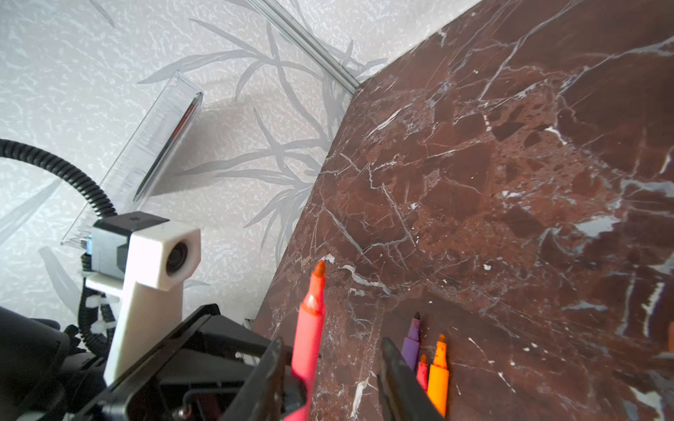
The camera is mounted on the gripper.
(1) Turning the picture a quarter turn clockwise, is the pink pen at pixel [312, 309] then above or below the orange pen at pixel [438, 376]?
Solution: Above
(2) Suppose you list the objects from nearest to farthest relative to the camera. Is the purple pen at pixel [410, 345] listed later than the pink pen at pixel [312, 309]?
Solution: Yes
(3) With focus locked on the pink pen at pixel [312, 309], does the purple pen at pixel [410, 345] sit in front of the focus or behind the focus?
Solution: Behind the focus
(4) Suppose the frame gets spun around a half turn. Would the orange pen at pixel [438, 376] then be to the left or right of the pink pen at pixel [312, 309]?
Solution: Left
